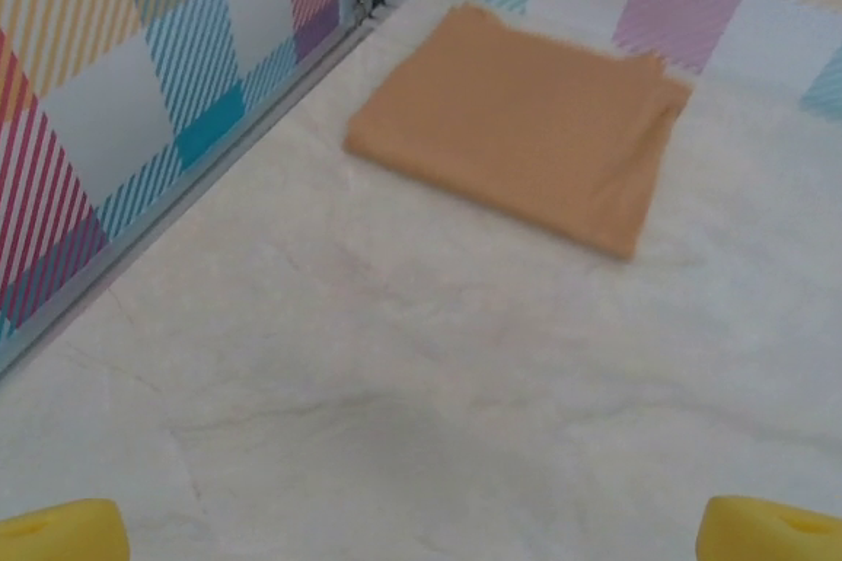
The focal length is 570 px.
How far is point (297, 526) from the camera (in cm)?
27.4
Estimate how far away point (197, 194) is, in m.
0.398
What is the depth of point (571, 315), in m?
0.356
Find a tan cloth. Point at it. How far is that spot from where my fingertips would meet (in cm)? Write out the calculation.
Where the fingertips would meet: at (411, 530), depth ≈ 9.3 cm
Tan cloth: at (547, 130), depth ≈ 42.4 cm
Ahead = object depth − fingertip depth = 42.4 − 9.3 = 33.1 cm
Right of the fingertips ≈ 10.4 cm
Down from the fingertips ≈ -17.2 cm
Distance = √(ahead² + right² + down²) = √(33.1² + 10.4² + (-17.2)²) = 38.7 cm
